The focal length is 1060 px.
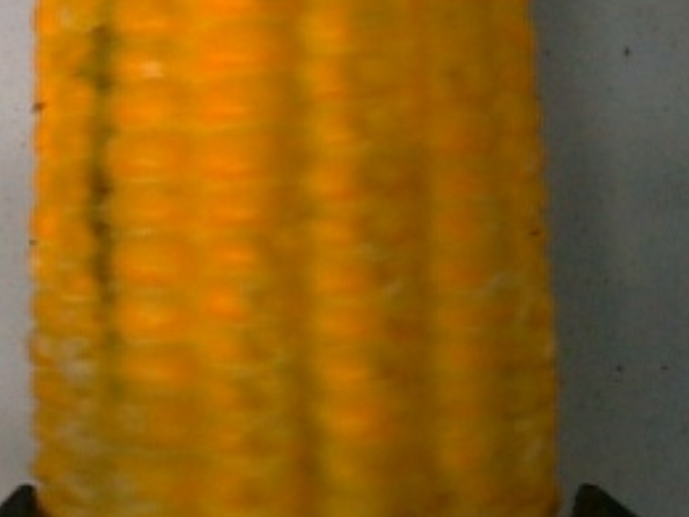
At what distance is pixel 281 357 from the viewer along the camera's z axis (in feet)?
0.25

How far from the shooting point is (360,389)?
0.256ft

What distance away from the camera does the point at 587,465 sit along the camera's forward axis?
12.5 centimetres

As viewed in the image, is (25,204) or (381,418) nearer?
(381,418)

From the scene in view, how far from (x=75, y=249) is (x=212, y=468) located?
0.064 feet

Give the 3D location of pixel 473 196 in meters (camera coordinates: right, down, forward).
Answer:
(0.010, -0.005, 0.083)

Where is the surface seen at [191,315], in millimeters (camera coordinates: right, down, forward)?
(-11, 4, 76)

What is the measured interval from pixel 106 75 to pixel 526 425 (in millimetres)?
43

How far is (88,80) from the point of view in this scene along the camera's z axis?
0.255 feet

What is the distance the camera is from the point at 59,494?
0.272ft

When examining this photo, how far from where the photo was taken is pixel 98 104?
0.08 meters

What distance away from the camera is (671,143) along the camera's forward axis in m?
0.12

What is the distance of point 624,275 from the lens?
4.85 inches

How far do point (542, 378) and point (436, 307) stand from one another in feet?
0.05

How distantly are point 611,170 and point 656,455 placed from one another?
0.108 feet

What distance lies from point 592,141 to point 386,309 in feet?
0.17

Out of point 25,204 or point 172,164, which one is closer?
point 172,164

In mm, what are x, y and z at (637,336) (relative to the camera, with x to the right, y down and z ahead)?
(33, 9, 124)

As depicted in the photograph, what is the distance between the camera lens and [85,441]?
8.0cm

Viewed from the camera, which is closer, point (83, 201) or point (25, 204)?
point (83, 201)
